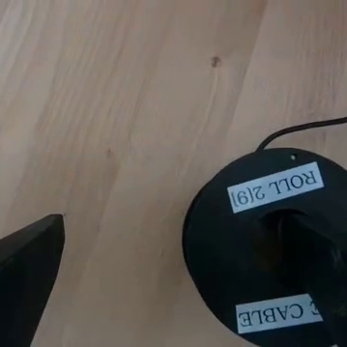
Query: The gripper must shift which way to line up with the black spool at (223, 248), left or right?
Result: right
